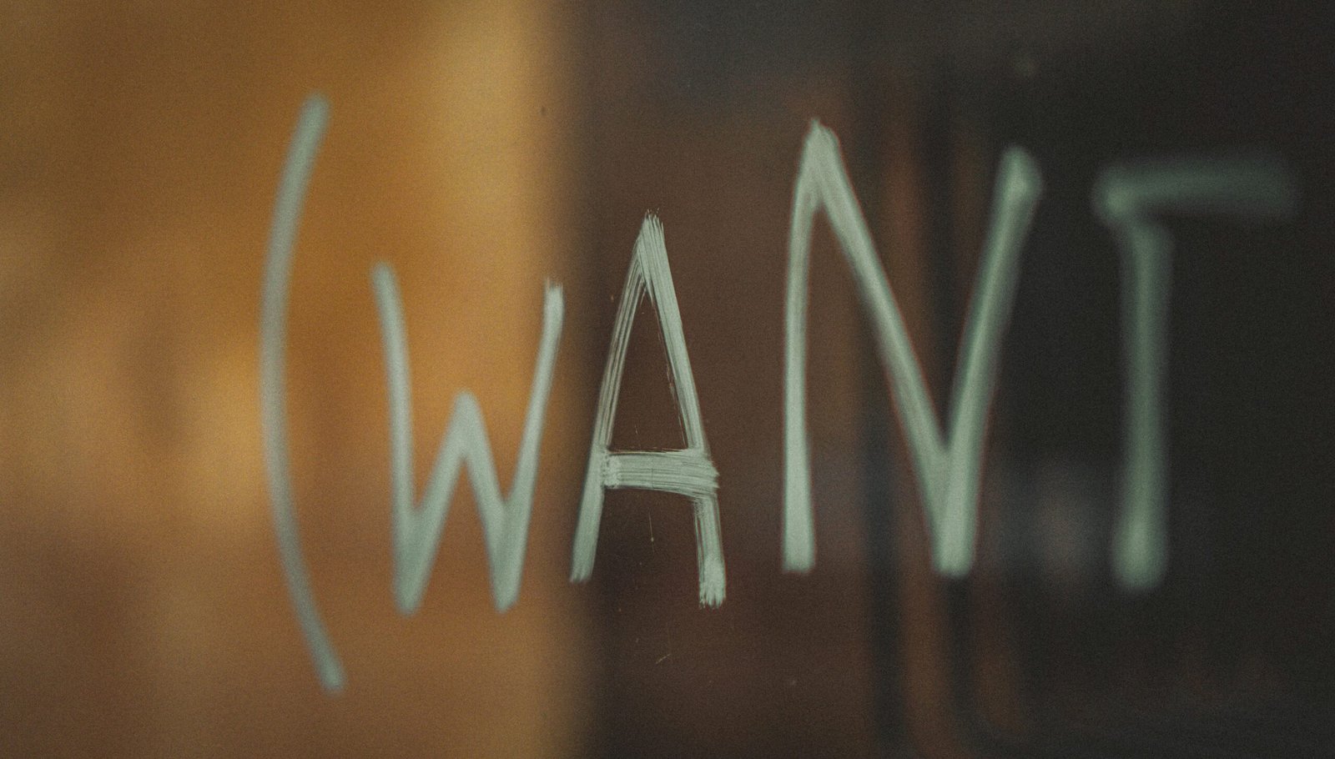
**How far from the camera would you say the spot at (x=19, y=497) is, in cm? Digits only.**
33.7

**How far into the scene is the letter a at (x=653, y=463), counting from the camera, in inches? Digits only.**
11.5

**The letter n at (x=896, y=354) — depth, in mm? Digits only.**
271

